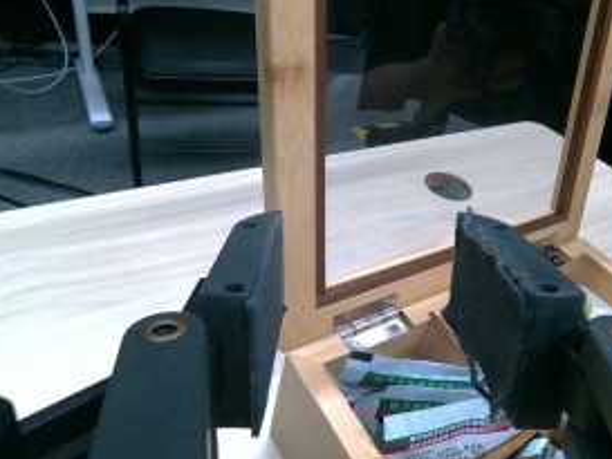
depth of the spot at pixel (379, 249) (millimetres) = 240
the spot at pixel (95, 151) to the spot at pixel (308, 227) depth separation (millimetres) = 1302
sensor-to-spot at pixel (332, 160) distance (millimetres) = 206
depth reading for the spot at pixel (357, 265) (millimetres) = 235
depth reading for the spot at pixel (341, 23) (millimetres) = 186
